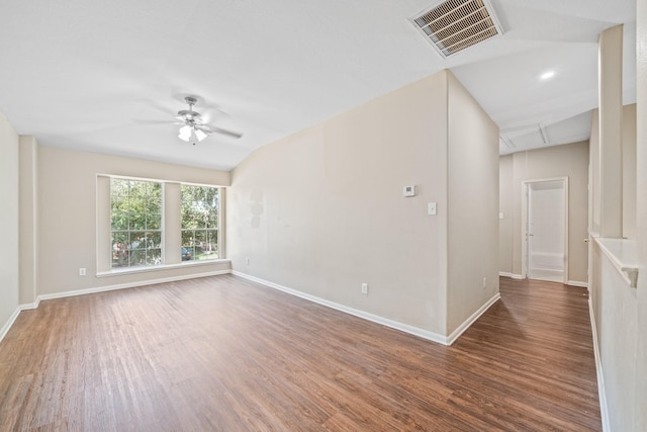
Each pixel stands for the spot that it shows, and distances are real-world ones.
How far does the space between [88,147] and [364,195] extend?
4.62 metres

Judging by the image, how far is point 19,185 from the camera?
3754 millimetres

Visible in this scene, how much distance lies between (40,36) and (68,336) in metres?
2.86

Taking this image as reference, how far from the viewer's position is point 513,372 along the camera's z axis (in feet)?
7.26

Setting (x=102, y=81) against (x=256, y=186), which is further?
(x=256, y=186)

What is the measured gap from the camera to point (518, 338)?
2.82 m

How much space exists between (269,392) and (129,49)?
3.02 m

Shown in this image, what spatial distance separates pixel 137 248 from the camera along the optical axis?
5.34 metres

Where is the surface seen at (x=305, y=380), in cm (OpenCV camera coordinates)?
(-14, 130, 214)

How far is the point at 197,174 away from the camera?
5.95 metres

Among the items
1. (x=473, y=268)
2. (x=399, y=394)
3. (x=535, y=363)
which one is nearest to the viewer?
(x=399, y=394)

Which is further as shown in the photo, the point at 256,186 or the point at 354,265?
the point at 256,186

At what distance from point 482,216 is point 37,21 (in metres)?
4.69

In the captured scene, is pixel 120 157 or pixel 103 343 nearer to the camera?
pixel 103 343

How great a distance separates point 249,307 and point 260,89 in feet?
9.45

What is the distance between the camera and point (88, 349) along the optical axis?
8.68 feet

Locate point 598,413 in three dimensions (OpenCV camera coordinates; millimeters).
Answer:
(1783, 1276, 1763)

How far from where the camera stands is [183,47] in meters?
2.38

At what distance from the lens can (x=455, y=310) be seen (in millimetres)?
2877

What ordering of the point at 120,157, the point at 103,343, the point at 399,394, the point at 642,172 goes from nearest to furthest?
1. the point at 642,172
2. the point at 399,394
3. the point at 103,343
4. the point at 120,157

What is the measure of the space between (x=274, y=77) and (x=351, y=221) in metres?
1.91

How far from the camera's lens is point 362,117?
3.49 meters

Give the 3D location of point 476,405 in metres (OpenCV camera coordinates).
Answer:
(1.04, 1.28, 1.84)
